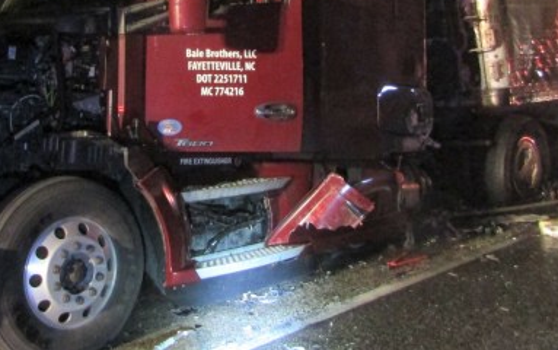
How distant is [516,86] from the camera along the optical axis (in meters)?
7.07

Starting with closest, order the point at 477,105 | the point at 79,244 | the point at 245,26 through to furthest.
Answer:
the point at 79,244
the point at 245,26
the point at 477,105

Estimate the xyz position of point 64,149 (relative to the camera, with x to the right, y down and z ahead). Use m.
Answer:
(-1.19, -0.14, 4.12)

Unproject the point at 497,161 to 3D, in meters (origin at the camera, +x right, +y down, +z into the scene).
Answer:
(2.10, -0.15, 7.71)

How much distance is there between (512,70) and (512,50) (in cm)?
19

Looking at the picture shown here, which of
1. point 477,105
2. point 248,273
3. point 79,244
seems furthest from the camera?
point 477,105

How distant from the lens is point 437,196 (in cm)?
781

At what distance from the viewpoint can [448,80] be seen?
7016mm

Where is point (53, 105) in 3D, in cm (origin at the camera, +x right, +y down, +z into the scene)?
(-131, -40, 430)

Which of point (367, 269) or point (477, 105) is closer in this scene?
point (367, 269)

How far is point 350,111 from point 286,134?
0.69 meters

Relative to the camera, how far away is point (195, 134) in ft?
15.2

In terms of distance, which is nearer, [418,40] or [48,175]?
[48,175]

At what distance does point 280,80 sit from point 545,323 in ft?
6.87

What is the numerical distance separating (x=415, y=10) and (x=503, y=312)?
97.3 inches

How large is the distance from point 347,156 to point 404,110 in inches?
27.6

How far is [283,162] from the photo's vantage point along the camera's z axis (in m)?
5.17

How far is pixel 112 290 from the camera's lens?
4.16m

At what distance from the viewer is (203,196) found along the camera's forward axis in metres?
4.62

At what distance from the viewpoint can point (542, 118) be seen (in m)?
8.51

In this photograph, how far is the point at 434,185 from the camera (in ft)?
25.5

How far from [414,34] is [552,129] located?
333 cm

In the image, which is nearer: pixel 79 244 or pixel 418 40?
pixel 79 244
